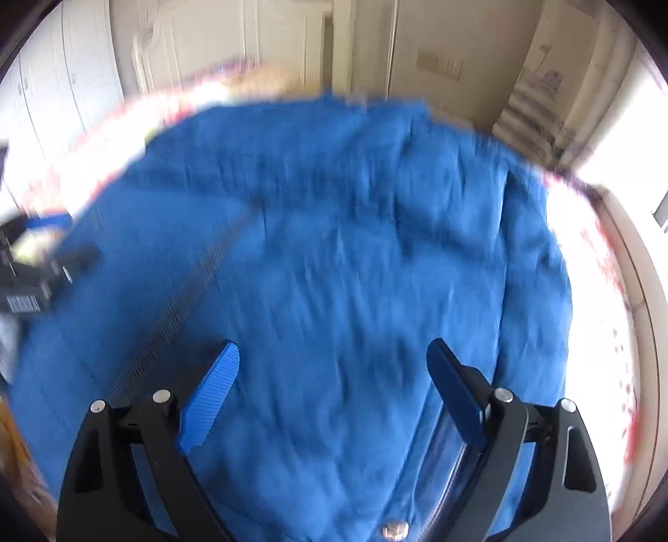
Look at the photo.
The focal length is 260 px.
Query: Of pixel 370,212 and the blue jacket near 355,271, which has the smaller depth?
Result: the blue jacket near 355,271
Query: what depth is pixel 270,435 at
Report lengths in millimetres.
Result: 94 mm
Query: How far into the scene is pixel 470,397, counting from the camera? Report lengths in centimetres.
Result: 6.8 cm
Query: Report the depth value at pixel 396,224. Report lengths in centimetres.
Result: 16.7 cm
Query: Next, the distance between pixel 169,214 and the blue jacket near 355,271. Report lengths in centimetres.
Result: 15.4 cm
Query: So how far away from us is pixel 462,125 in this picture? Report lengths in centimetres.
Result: 71.9 cm
